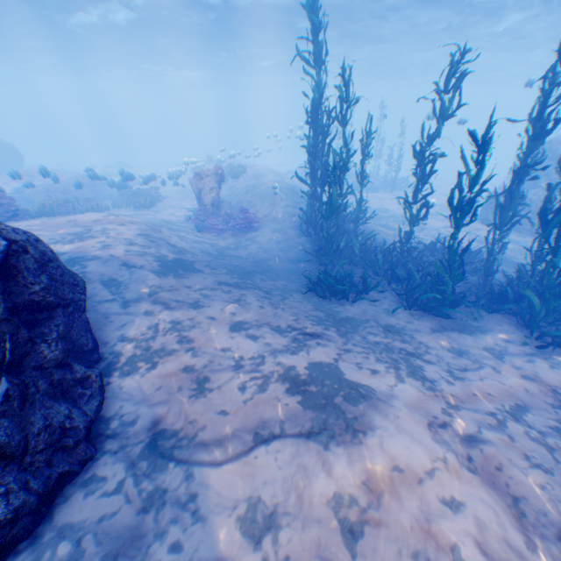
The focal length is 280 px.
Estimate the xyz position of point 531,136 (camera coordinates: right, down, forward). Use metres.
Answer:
(6.08, -3.49, 6.79)

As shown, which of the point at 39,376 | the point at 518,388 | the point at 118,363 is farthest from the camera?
the point at 518,388

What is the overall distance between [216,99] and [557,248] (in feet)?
260

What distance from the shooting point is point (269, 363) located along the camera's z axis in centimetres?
452

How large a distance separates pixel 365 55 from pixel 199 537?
41.7 m

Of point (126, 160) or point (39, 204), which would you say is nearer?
point (39, 204)

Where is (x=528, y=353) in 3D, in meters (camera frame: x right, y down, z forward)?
(5.46, 1.61, 6.18)

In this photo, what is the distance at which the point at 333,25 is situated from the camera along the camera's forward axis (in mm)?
23547

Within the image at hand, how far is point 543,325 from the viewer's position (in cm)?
683

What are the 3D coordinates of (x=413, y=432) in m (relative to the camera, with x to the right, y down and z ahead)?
(1.63, 1.87, 3.45)

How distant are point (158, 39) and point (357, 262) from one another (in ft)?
105

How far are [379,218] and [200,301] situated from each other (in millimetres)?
13173

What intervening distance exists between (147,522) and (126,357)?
2533 mm

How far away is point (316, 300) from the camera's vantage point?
305 inches

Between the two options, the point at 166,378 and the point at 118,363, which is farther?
the point at 118,363

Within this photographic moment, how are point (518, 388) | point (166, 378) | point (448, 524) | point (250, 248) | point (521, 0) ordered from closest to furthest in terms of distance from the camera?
point (448, 524)
point (166, 378)
point (518, 388)
point (250, 248)
point (521, 0)

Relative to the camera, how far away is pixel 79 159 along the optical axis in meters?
57.2

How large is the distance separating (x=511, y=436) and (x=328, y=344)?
284 cm

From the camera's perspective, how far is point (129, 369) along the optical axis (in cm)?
439

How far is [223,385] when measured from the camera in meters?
4.07

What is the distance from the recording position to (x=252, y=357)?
466cm

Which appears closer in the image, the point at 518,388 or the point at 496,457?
the point at 496,457

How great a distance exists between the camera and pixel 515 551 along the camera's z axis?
8.55 ft
